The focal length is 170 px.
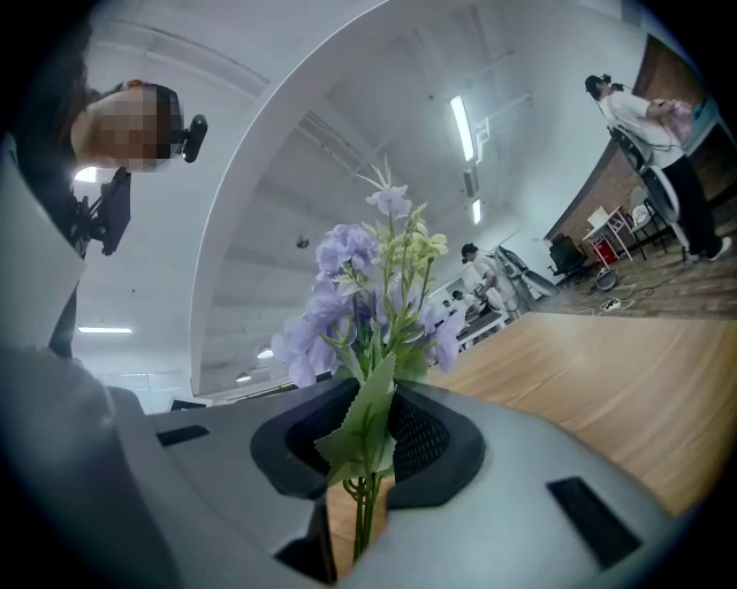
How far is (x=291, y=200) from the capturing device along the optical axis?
2437 mm

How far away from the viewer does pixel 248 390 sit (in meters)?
4.94

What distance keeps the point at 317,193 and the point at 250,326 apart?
4.01 m

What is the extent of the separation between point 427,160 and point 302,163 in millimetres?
2250

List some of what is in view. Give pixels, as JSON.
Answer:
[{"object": "person", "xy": [647, 121]}]

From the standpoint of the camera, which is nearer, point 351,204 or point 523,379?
point 523,379

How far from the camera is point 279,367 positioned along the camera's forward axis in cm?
601.6

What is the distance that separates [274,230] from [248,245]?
1.827 ft

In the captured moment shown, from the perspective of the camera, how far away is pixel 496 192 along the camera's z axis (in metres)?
3.77

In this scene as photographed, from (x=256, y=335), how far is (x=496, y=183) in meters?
7.96

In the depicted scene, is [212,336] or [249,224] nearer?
[249,224]

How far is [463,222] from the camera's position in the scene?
5375 mm

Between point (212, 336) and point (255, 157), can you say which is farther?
point (212, 336)

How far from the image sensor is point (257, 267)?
10.445 feet

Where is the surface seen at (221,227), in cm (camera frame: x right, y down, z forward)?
(-106.5, -47.4, 98.9)

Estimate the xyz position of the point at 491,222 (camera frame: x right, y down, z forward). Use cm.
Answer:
(395.5, -228.8, 477.4)

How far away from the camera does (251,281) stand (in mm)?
3400

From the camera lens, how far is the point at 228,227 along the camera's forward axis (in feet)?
3.35
